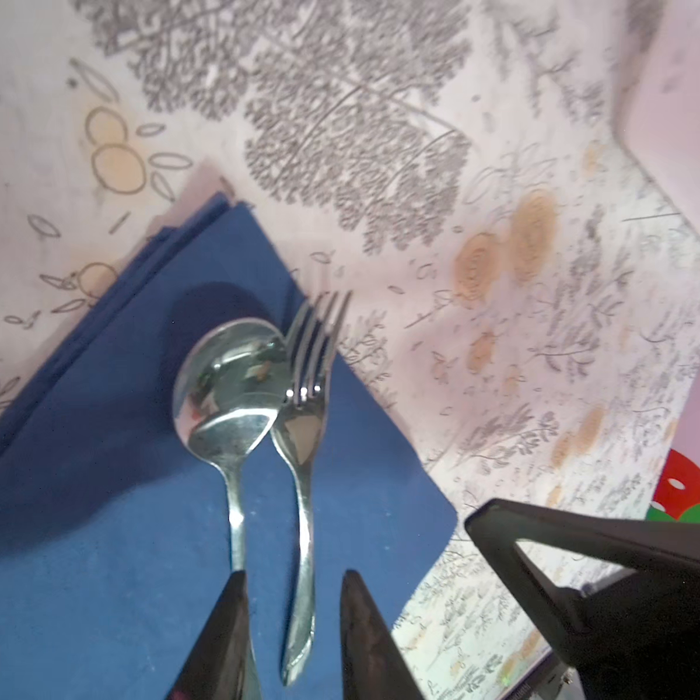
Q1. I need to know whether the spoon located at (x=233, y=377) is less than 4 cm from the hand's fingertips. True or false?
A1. False

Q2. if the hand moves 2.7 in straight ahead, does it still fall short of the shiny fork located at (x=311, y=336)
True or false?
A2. False

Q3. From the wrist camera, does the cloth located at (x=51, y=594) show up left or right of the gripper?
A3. For the cloth located at (x=51, y=594), it's left.

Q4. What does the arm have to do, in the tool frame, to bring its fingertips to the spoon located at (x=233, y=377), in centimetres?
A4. Move the gripper 1.6 cm to the left, 4.0 cm up and 2.8 cm forward.

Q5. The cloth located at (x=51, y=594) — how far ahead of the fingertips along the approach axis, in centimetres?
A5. The cloth located at (x=51, y=594): 0.7 cm.

